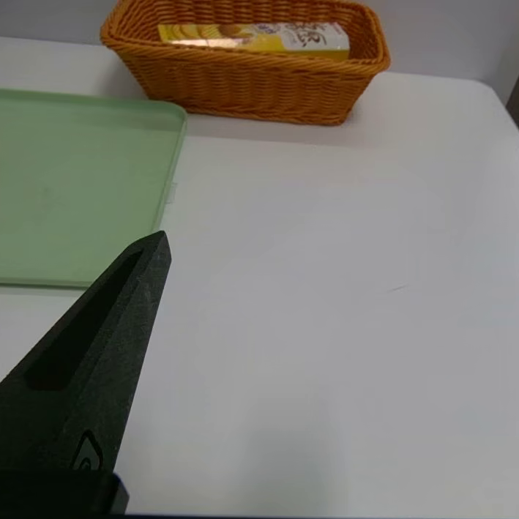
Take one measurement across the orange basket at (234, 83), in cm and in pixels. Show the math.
True size ≈ 26.3 cm
Edge pixels: (124, 62), (389, 62)
Apparent size = 389 − 124 = 265 px
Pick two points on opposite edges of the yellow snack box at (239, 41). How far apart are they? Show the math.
True size ≈ 20.4 cm
Edge pixels: (162, 41), (348, 41)
Apparent size = 348 − 162 = 186 px
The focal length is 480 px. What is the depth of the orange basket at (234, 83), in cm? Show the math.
Distance from the camera = focal length × true size ÷ apparent size = 480 × 26.3 ÷ 265 = 47.6 cm
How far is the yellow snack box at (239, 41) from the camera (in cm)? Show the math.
Distance from the camera = focal length × true size ÷ apparent size = 480 × 20.4 ÷ 186 = 52.6 cm
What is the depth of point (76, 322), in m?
0.09
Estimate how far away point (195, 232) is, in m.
0.40
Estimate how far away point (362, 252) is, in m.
0.40
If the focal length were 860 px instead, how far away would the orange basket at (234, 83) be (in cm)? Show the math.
Distance from the camera = focal length × true size ÷ apparent size = 860 × 26.3 ÷ 265 = 85.4 cm
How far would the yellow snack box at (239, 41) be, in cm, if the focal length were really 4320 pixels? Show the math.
Distance from the camera = focal length × true size ÷ apparent size = 4320 × 20.4 ÷ 186 = 473.8 cm
